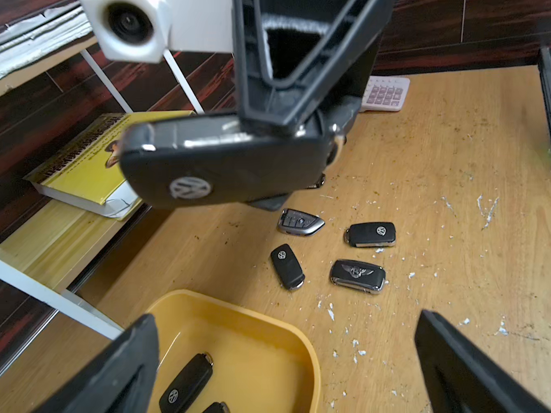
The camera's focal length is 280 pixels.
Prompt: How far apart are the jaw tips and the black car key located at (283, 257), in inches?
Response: 12.6 in.

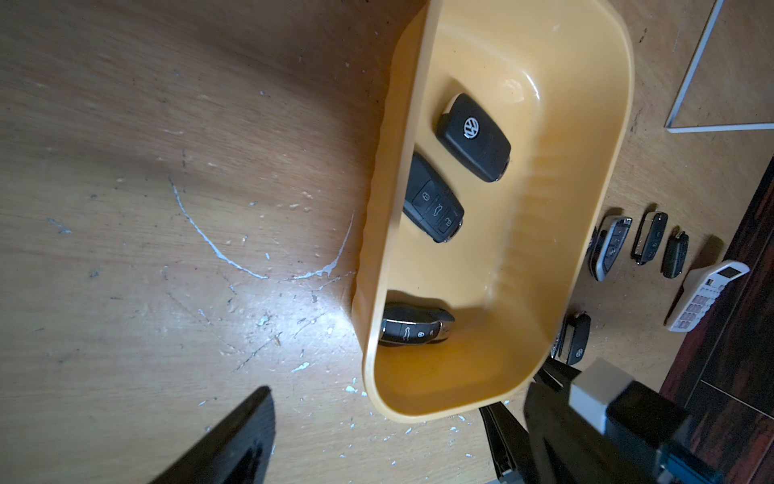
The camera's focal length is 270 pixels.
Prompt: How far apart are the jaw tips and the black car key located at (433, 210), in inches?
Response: 5.0 in.

